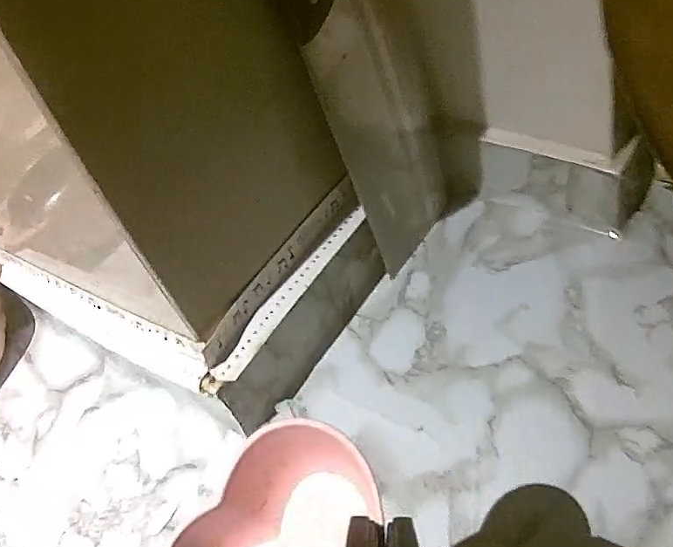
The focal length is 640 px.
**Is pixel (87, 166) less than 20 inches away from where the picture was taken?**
Yes.

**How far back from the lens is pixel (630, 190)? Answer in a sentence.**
I'd estimate 16.4 inches.

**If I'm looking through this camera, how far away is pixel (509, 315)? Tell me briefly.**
Approximately 16.0 inches.

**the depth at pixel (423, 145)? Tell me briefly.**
Depth: 17.5 inches.

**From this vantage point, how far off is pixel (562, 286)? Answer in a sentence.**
The camera is 16.2 inches from pixel (562, 286).

